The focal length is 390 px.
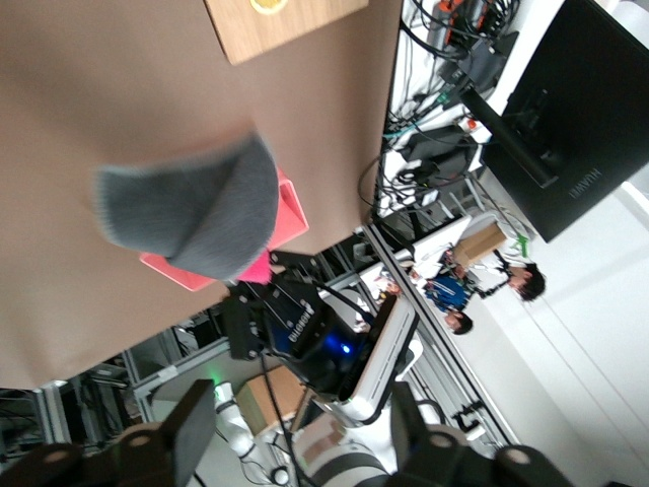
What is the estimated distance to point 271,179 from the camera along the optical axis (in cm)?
31.0

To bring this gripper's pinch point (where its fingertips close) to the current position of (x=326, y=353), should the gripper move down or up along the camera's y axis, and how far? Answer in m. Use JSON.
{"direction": "down", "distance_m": 0.021}

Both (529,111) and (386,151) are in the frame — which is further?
(386,151)

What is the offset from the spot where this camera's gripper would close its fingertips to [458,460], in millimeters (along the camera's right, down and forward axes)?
(45, -5, -60)

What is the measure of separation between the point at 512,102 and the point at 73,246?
104.7 centimetres

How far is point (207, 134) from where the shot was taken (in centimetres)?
70.6

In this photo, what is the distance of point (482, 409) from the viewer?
118.8 centimetres

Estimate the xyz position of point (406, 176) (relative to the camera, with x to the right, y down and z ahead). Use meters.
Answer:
(0.254, -0.233, 1.274)

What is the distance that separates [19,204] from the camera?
2.062 ft

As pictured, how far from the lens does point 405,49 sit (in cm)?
78.5

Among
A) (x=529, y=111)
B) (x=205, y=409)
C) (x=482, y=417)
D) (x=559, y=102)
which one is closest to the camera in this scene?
(x=205, y=409)

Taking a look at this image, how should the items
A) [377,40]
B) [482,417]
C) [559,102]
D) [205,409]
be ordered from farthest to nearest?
1. [482,417]
2. [559,102]
3. [377,40]
4. [205,409]

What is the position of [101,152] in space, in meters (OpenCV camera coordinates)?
(-0.362, -0.152, 0.624)

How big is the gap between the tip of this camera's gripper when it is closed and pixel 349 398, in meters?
0.14

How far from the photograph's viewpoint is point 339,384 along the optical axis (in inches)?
12.25

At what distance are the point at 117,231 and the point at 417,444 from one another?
26.0 centimetres

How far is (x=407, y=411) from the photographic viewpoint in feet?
0.42

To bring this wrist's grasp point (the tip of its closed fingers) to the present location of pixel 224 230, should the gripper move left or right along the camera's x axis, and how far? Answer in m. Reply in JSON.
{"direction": "left", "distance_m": 0.064}

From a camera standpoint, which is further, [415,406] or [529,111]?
[529,111]

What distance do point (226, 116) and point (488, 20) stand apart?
57.2 cm

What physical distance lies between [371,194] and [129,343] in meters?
0.94

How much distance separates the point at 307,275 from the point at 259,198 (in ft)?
0.28

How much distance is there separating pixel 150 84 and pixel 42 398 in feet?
4.21

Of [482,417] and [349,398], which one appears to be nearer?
[349,398]

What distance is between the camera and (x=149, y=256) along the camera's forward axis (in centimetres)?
81.2

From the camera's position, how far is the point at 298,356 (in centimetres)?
31.2

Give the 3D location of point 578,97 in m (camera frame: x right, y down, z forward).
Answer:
(0.508, -0.304, 0.789)
